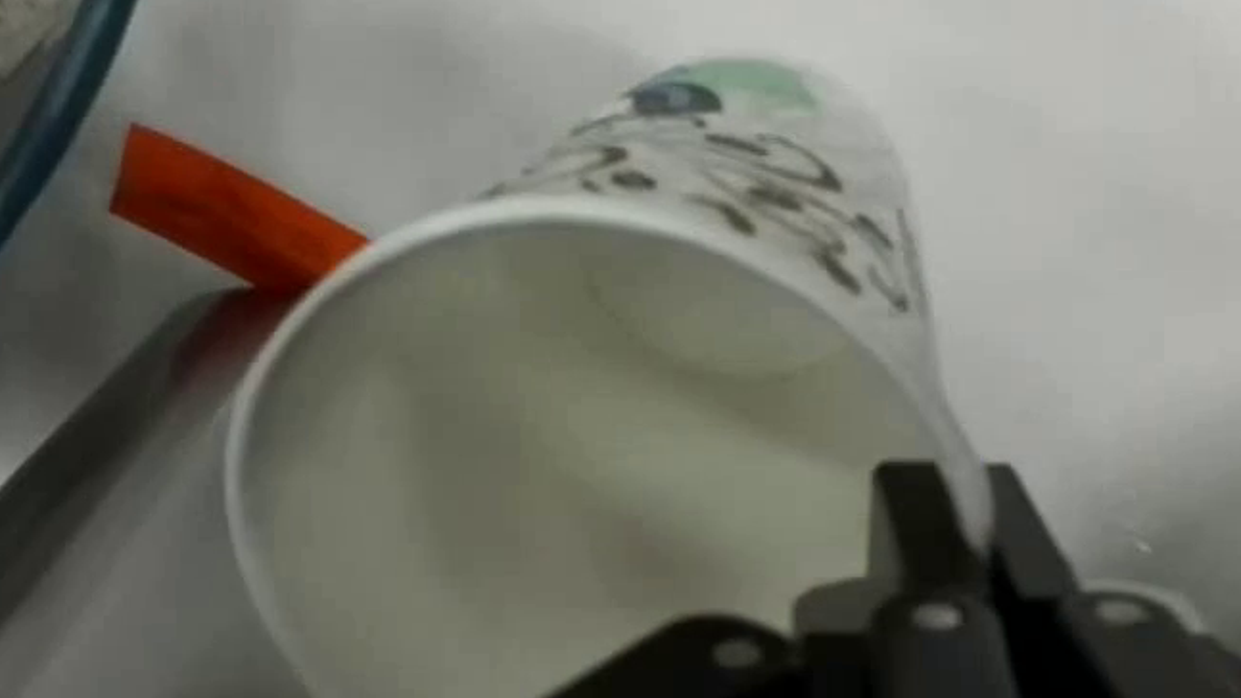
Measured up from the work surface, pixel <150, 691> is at 13.2 centimeters.
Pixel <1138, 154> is 0.0 centimeters above the work surface.
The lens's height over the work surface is 29.5 centimeters.
